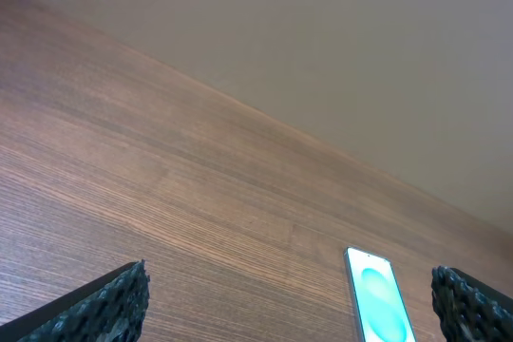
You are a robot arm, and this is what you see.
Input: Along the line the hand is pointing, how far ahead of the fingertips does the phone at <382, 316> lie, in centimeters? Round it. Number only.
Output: 16
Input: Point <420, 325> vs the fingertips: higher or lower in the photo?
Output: lower
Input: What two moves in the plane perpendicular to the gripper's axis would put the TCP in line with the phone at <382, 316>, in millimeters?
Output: 92 right; 213 down
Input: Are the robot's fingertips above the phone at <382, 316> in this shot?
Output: yes
